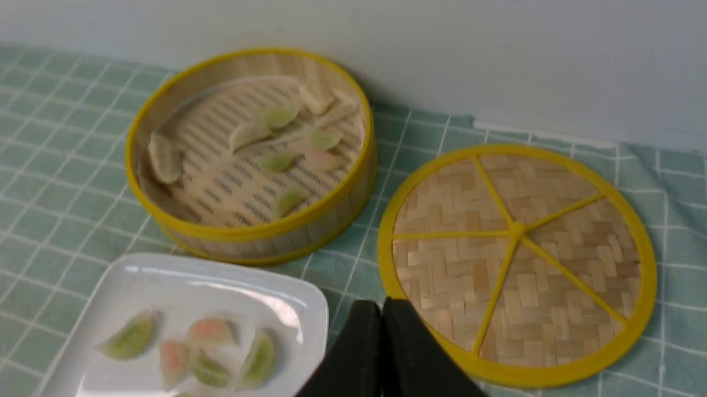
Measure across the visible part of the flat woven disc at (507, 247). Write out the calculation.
Real span: about 26.2 cm
Edge pixels: (425, 165), (619, 359)
Span in the image = sqrt((619 - 425)^2 + (359 - 165)^2) = 274 px
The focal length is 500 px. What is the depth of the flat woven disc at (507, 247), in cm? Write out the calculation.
Distance from the camera = focal length * real span / span in the image = 500 * 26.2 / 274 = 47.8 cm
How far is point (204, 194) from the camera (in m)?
0.539
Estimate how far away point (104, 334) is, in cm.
48.1
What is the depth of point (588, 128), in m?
0.569
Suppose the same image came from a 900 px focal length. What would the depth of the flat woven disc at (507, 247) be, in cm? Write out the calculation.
Distance from the camera = focal length * real span / span in the image = 900 * 26.2 / 274 = 86.1 cm
